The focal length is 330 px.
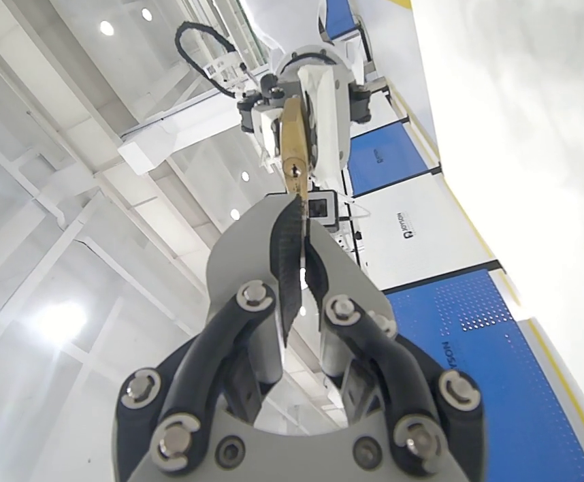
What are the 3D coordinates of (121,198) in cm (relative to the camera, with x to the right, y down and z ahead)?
(-177.7, -44.4, 342.7)

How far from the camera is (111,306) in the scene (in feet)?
9.952

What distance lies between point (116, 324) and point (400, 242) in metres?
2.692

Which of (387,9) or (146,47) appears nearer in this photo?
(387,9)

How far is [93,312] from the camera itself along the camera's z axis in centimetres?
286.5

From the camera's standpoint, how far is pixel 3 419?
212.7cm

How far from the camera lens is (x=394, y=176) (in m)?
3.565

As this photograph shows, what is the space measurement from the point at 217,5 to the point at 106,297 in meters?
4.565

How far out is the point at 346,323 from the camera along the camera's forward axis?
84 mm

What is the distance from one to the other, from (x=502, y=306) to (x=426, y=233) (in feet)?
2.974

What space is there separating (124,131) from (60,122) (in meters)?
0.720

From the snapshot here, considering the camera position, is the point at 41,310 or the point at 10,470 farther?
the point at 41,310

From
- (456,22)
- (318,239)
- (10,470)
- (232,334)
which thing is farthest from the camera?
(10,470)

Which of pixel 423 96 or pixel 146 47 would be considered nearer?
pixel 423 96

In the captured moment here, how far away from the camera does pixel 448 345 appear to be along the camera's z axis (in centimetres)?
215.4

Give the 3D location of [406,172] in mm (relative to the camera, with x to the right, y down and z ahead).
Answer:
(1276, -761, 3530)

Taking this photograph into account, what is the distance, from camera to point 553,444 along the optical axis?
1581 millimetres

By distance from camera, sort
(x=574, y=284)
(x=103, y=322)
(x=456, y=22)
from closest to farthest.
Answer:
(x=574, y=284) < (x=456, y=22) < (x=103, y=322)

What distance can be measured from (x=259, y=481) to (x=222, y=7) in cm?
615.0

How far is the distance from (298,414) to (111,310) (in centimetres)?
339.8

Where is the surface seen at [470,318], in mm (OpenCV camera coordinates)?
(1245, 541, 2215)

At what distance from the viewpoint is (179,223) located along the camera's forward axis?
3628mm

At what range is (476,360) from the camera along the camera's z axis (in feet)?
6.615
